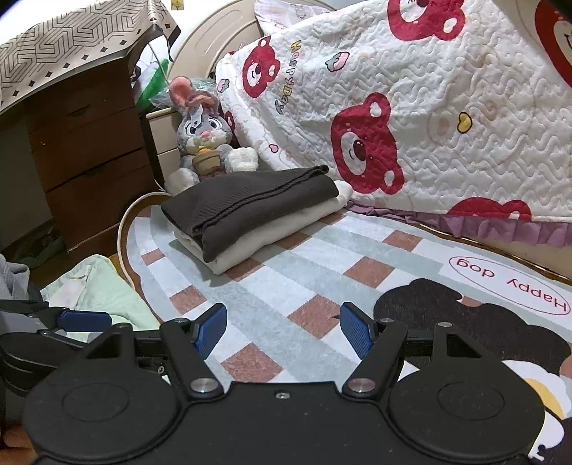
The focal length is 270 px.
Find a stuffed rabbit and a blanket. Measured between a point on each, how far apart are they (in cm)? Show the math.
Stuffed rabbit: at (203, 133), depth ≈ 81.5 cm
Blanket: at (217, 210), depth ≈ 49.0 cm
Offset in the image plane ≈ 34.9 cm
Depth offset = 81.5 - 49.0 = 32.5 cm
Distance = √(offset in the image plane² + depth offset²) = √(34.9² + 32.5²) = 47.7 cm
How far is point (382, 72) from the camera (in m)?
0.458
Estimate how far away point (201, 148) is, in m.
0.788
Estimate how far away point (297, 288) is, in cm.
44.7
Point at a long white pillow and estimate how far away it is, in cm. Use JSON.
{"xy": [277, 230], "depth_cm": 54.9}
